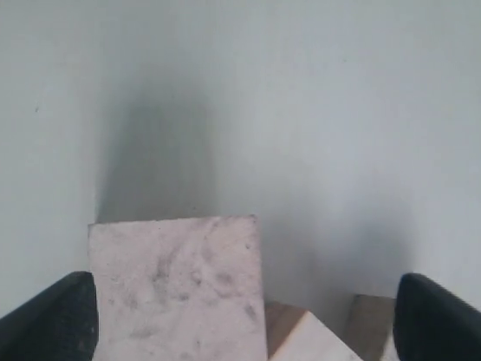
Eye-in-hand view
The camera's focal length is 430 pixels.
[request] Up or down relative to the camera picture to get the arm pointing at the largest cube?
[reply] In image space, the end effector points at the largest cube after moving down.
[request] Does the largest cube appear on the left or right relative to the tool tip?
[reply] The side of the gripper that the largest cube is on is the left.
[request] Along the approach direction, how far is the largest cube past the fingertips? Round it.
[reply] Along the gripper's pointing direction, the largest cube lies ahead of the fingertips by 6 cm.
